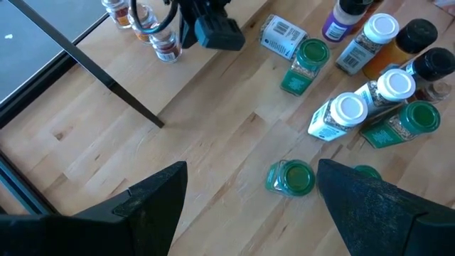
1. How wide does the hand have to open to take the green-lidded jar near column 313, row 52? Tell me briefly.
Close to 4.0 cm.
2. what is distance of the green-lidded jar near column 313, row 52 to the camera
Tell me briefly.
Maybe 32.5 cm.
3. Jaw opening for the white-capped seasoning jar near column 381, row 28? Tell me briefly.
Looks like 4.0 cm.
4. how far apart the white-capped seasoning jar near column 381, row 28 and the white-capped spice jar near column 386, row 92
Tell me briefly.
Around 10.1 cm.
